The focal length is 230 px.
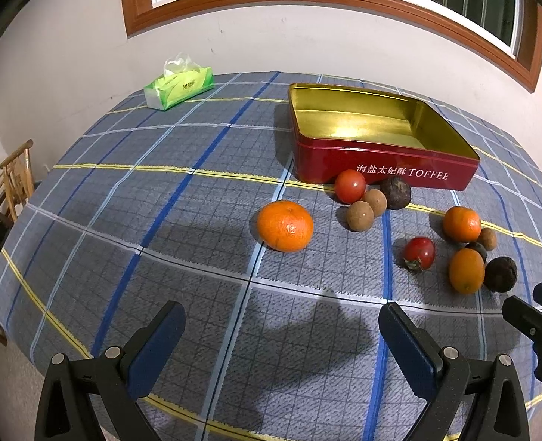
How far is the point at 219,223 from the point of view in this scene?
20.1 cm

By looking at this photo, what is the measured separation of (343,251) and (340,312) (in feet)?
0.168

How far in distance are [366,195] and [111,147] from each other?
41.2cm

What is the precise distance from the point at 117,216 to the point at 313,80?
488mm

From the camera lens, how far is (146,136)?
327 millimetres

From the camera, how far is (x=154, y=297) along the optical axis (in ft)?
0.517

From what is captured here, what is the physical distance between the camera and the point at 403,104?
0.989ft

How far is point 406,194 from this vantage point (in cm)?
19.1

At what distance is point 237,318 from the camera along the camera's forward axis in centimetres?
14.7

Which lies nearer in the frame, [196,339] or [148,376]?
[148,376]

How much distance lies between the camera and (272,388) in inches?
4.56

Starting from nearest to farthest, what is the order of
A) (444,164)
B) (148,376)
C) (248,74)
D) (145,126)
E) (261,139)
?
1. (148,376)
2. (444,164)
3. (261,139)
4. (145,126)
5. (248,74)

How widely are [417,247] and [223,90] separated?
0.464 meters

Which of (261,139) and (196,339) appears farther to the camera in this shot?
(261,139)

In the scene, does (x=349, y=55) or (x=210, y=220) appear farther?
(x=349, y=55)

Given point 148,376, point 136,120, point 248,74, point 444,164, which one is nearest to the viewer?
point 148,376

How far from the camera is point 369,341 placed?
0.130 m

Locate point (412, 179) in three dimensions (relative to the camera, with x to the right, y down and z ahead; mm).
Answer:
(154, -47, 215)

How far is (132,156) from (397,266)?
360mm

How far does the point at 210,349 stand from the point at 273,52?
75.2 centimetres

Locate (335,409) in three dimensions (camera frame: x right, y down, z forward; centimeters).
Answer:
(3.9, 11.7, 10.3)

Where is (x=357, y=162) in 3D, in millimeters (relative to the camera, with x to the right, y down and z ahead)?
(82, -56, 203)

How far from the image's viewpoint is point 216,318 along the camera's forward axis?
0.484 ft
